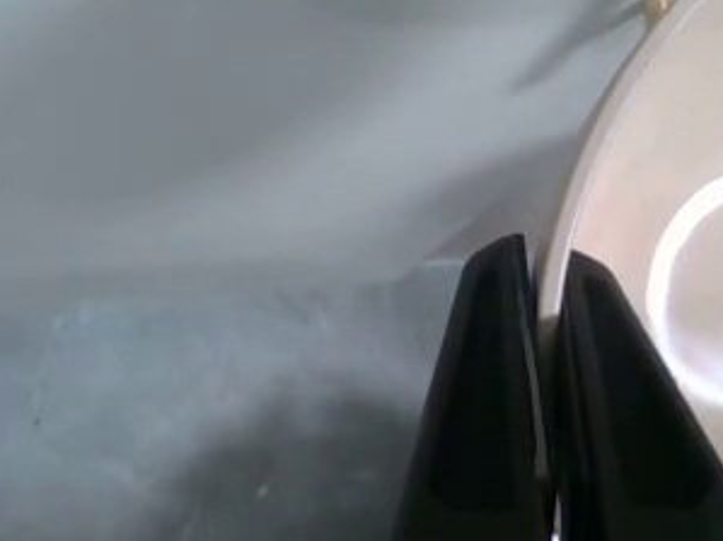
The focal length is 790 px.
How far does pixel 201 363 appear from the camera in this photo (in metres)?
0.723

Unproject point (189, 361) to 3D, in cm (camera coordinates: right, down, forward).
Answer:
(-14.8, 8.1, 72.1)

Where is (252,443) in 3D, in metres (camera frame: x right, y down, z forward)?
(-0.096, 0.158, 0.731)

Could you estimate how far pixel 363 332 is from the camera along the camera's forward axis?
76.5 centimetres

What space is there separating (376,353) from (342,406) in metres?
0.060

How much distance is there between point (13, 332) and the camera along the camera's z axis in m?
0.696

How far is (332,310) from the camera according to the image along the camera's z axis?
758mm

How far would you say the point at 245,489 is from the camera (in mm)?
728

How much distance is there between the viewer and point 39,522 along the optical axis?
687 mm

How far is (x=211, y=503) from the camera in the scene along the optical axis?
0.720 metres

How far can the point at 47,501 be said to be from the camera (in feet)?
2.263

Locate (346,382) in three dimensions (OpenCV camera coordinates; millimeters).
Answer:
(-12, 108, 758)

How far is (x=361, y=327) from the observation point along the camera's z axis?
30.14 inches
